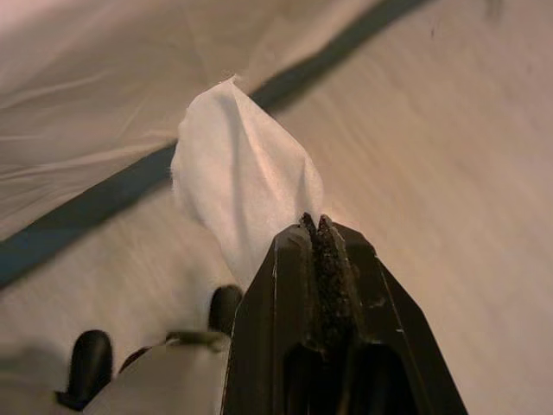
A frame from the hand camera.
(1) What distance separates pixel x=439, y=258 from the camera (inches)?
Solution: 27.8
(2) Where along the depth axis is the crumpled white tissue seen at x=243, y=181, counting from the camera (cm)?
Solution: 12.0
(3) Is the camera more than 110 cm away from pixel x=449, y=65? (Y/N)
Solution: N
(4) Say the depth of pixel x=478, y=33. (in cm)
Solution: 86.2
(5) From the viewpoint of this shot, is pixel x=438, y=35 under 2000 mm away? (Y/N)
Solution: Y
